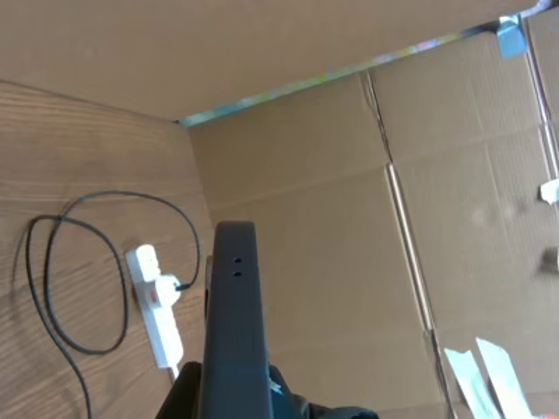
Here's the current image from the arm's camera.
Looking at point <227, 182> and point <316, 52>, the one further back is point <227, 182>.
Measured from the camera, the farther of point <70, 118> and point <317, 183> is point <317, 183>.
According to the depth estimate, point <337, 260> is 1.067 m from the camera.
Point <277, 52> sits 0.772 m from the camera.
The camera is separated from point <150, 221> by 0.838 m.
